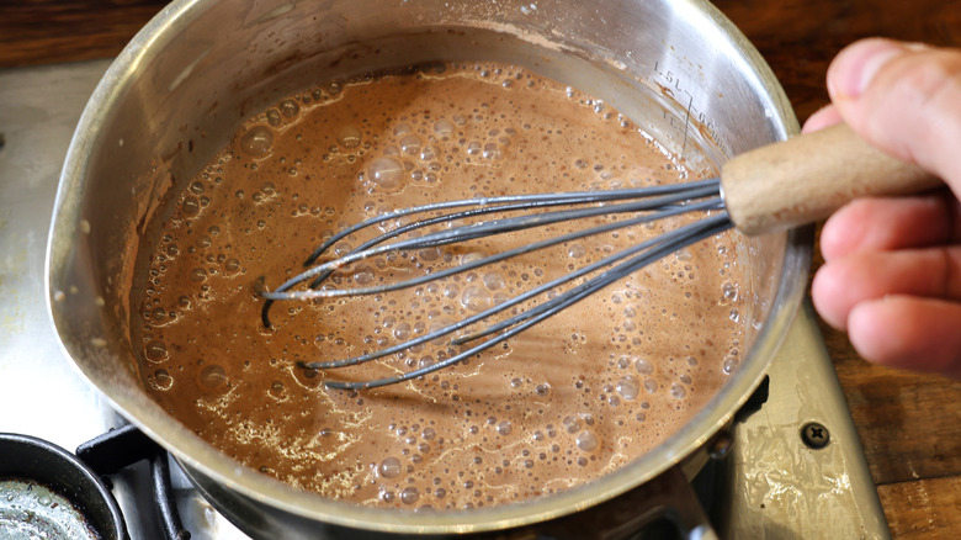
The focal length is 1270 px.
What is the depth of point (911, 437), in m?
0.48
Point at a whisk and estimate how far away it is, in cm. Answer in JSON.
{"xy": [720, 199], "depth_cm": 37.1}
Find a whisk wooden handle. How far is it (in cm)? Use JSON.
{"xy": [812, 179], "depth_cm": 33.4}
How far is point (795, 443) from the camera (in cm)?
45.4
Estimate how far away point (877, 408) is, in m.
0.49
